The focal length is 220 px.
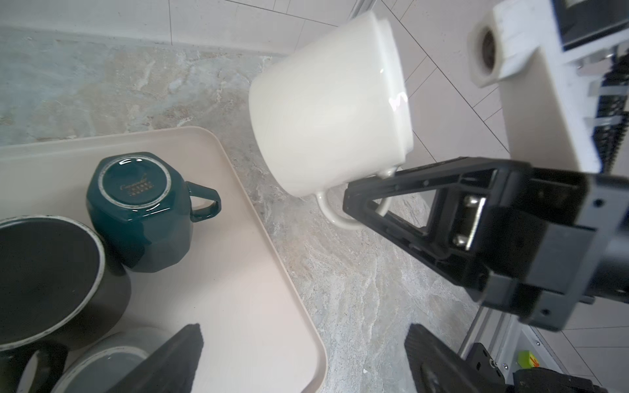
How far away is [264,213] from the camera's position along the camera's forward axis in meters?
0.335

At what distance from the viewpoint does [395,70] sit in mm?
110

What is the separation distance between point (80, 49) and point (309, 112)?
1.382ft

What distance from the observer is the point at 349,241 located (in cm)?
38.4

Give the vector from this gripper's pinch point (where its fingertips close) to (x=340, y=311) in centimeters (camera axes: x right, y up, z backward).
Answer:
(5.1, -9.4, -22.6)

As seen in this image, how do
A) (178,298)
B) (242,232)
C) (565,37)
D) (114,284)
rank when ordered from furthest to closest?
(242,232) > (178,298) > (114,284) > (565,37)

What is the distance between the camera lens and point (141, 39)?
1.308 ft

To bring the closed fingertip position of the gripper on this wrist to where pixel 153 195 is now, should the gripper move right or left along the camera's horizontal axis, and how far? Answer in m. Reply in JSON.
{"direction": "left", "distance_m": 0.119}

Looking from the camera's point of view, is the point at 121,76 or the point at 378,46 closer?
the point at 378,46

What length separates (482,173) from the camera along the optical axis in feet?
0.405

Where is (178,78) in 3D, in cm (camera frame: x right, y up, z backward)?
(-21.9, 20.6, -37.9)

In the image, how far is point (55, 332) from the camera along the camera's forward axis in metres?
0.130

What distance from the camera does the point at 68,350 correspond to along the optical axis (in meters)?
0.163

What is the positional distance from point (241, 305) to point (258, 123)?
210 millimetres

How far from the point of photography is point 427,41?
51.7 centimetres

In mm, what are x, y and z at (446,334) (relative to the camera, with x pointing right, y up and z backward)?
(252, -214, -391)

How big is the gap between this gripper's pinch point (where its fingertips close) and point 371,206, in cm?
9.2

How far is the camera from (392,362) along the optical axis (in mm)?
322

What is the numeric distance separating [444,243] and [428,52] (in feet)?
1.850

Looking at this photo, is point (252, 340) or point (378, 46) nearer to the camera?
point (378, 46)

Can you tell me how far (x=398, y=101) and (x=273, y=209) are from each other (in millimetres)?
260

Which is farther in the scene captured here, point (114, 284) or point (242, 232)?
point (242, 232)

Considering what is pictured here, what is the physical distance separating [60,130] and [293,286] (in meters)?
0.340

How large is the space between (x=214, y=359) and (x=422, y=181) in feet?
0.838

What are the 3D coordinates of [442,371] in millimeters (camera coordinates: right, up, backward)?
(44, -50, -70)

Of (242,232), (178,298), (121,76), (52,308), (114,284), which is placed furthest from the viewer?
(121,76)

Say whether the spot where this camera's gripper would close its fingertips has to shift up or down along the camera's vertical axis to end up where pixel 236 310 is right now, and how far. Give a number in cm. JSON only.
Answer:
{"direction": "down", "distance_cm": 6.6}
